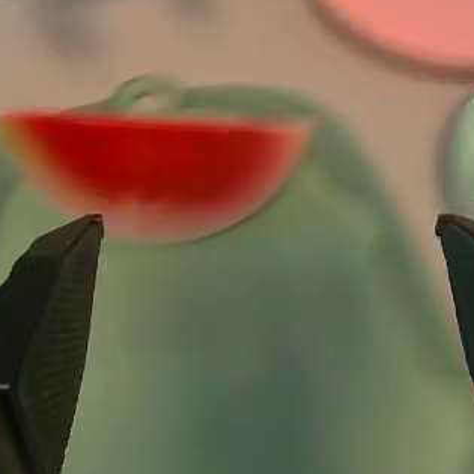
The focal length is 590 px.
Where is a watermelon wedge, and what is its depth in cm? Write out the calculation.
Location: (166, 179)
Edge pixels: (148, 241), (153, 118)
Apparent size = √((153 − 148)² + (241 − 118)²) = 123 px
Real size ≈ 5.5 cm
Distance from the camera = focal length × real size / apparent size = 590 × 5.5 / 123 = 26.4 cm
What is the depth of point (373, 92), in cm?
31.9
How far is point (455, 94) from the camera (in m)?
0.320
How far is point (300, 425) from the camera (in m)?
0.220
